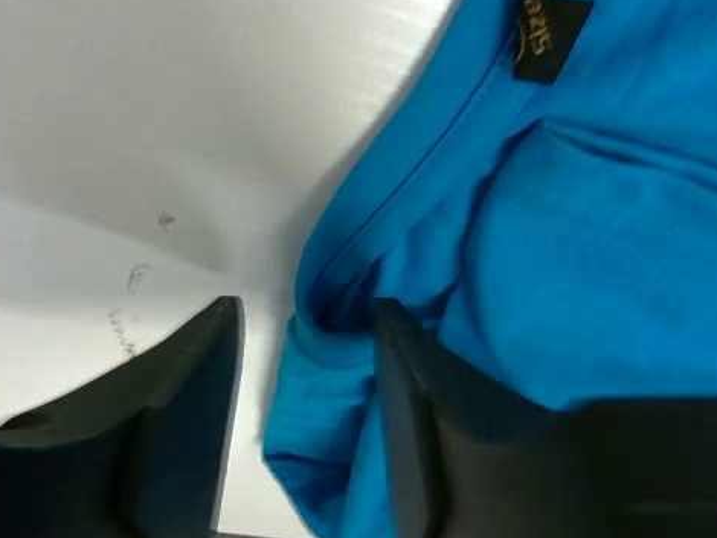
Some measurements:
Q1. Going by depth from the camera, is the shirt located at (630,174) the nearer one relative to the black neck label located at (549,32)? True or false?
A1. False.

